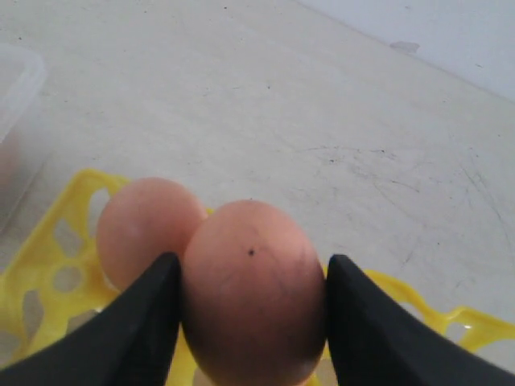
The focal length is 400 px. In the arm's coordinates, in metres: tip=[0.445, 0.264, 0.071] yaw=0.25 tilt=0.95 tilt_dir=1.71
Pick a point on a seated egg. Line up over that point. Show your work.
Seated egg: pixel (145, 229)
Spot straight below the gripper: (254, 281)
Gap right in the picture ≈ -0.035 m
Gap up in the picture ≈ 0.019 m
Picture right, in the arm's axes = (cos(yaw), sin(yaw)) = (cos(0.25), sin(0.25)) = (0.969, 0.247)
Picture up, in the arm's axes = (-sin(yaw), cos(yaw)) = (-0.247, 0.969)
Move = gap right · picture right + gap up · picture up = -0.035 · (0.969, 0.247) + 0.019 · (-0.247, 0.969) = (-0.039, 0.010) m
New position = tip + move = (0.445, 0.264) + (-0.039, 0.010) = (0.406, 0.274) m
Distance to move = √((-0.039)² + 0.010²) = 0.040 m
Already lined up (within 0.02 m)? 0.040 ≥ 0.02, so no
